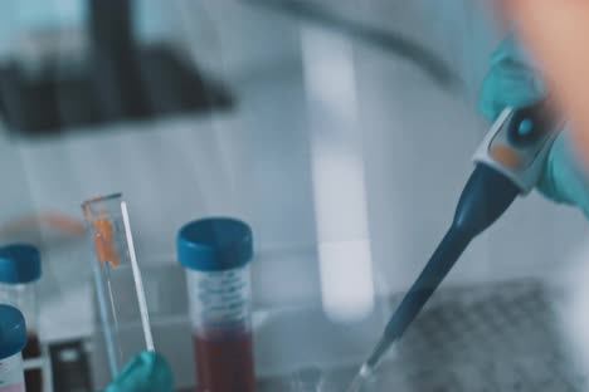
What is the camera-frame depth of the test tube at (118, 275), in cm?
66.7
